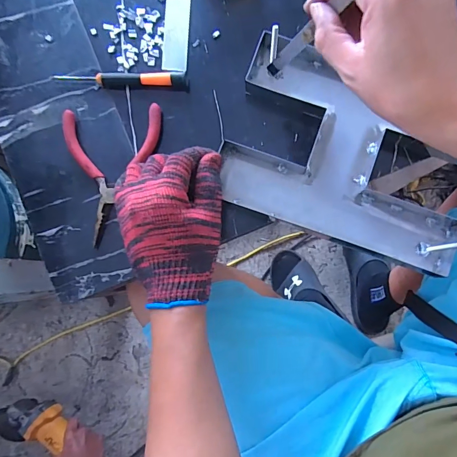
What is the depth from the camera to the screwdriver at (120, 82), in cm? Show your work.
Edges: (53, 79), (188, 81)
True size across the view ≈ 14.3 cm
Apparent size = √((188 - 53)² + (81 - 79)²) = 135 px
Focal length ≈ 380 px
Distance from the camera = focal length · true size / apparent size = 380 · 14.3 / 135 = 40.3 cm
